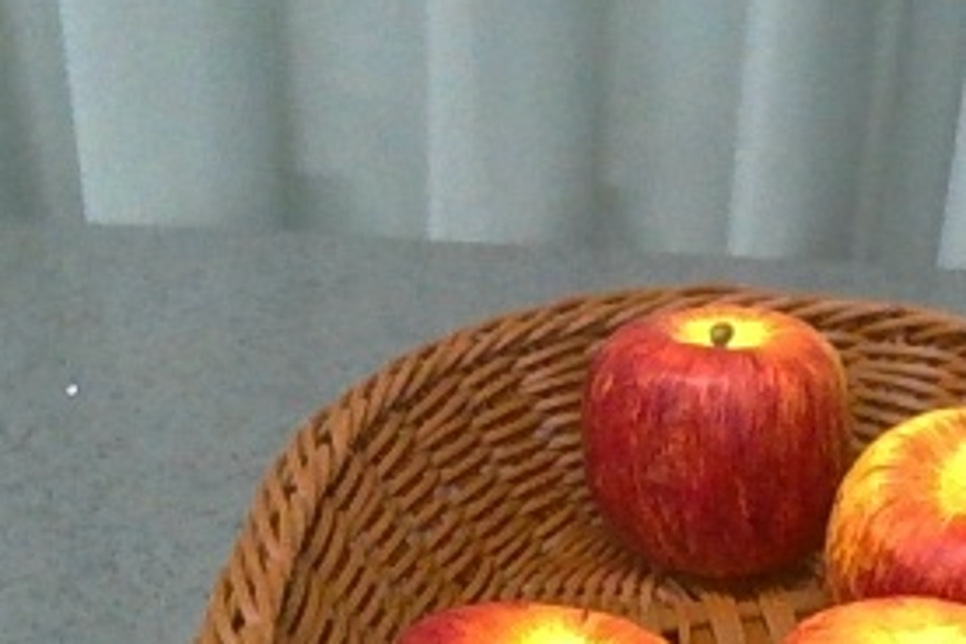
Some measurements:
From the image, the width of the red-and-yellow apple located at (712, 400) is estimated at 0.068 m.
The estimated depth of the red-and-yellow apple located at (712, 400) from the camera is 0.339 m.
